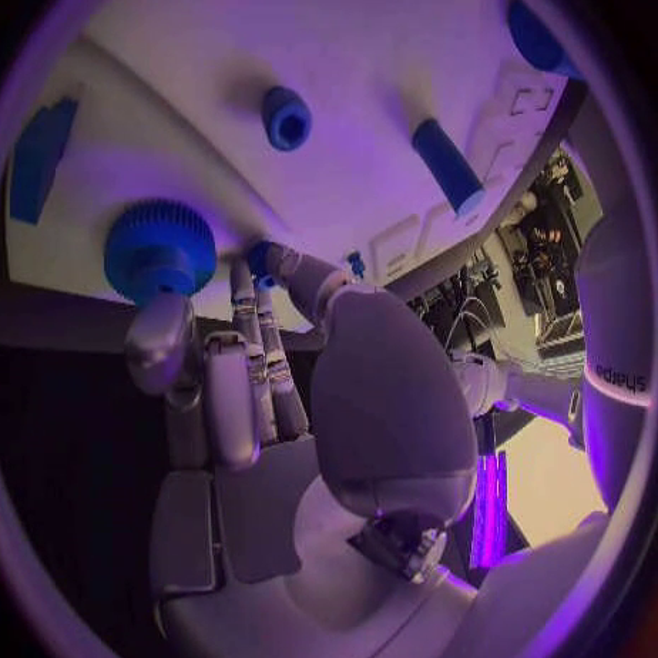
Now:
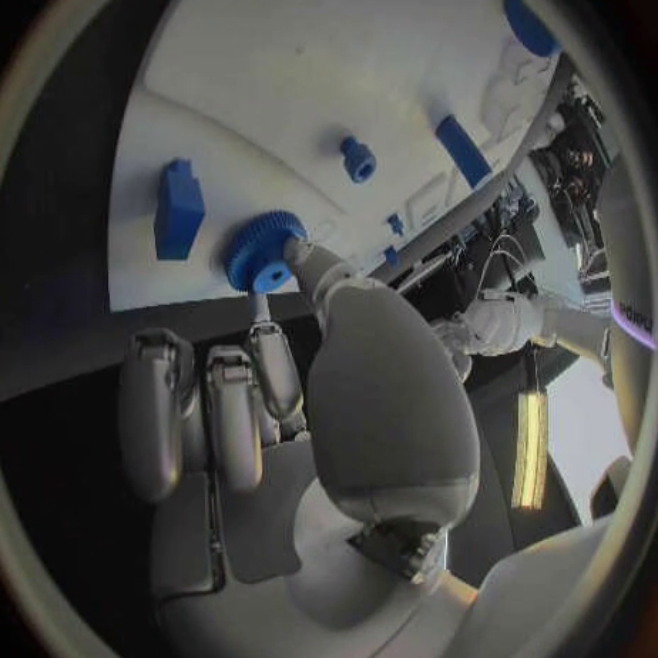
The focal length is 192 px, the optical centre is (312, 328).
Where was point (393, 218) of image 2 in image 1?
[354, 256]
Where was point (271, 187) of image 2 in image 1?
[177, 161]
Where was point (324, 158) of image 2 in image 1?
[238, 114]
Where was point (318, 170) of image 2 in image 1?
[232, 136]
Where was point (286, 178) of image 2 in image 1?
[199, 153]
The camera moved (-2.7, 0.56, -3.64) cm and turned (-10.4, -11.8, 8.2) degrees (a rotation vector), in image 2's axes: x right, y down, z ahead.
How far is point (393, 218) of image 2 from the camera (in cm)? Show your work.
In image 1: (354, 256)
Lens distortion: too large to triangulate
Depth by eye ≈ 18.9 cm
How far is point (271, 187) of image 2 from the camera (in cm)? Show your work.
In image 1: (177, 161)
Lens distortion: too large to triangulate
Depth by eye ≈ 8.9 cm
